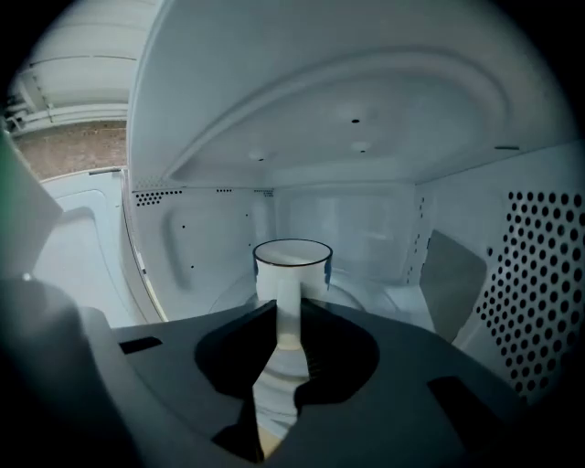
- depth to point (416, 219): 32.3 cm.
